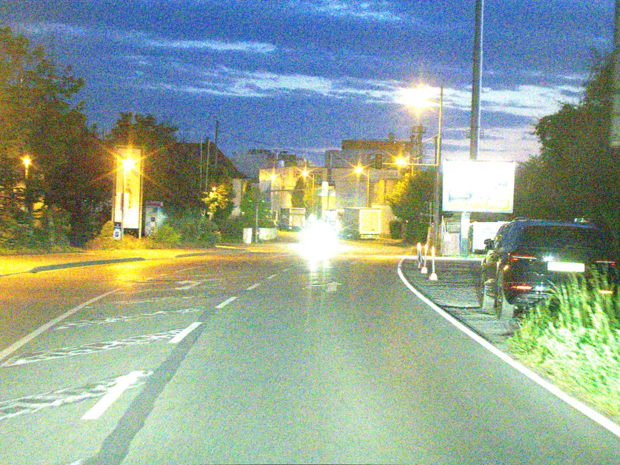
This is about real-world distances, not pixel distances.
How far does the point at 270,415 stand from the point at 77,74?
3944 cm

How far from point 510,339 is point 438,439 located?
8.39 meters

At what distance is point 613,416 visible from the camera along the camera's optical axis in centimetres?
1033

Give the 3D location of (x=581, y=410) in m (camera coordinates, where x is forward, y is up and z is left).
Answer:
(10.72, -1.43, -2.19)

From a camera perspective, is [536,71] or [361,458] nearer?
[361,458]

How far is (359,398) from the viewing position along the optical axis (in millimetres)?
11244

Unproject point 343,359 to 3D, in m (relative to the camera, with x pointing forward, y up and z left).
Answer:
(14.38, -1.36, -0.36)

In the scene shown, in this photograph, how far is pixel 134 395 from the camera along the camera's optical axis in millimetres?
11272

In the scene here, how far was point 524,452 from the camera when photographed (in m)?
8.83

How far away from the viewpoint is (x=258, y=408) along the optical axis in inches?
418

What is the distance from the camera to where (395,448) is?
29.2ft

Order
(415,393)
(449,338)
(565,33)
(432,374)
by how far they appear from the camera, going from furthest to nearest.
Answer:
(449,338) > (565,33) > (432,374) > (415,393)

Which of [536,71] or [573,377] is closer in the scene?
[573,377]

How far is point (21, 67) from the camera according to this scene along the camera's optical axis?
41799mm

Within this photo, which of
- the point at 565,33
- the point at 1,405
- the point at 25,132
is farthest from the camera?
the point at 25,132

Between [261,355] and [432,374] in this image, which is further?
[261,355]

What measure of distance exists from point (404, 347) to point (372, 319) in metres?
4.32

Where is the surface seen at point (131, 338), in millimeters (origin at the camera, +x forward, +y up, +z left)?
(16298, -1299, 2193)

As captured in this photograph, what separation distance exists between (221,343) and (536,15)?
5.30 meters

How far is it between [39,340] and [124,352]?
1.62 m

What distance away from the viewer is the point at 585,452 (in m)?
8.85

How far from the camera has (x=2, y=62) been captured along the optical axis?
42.1 m

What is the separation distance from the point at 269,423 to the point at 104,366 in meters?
3.76
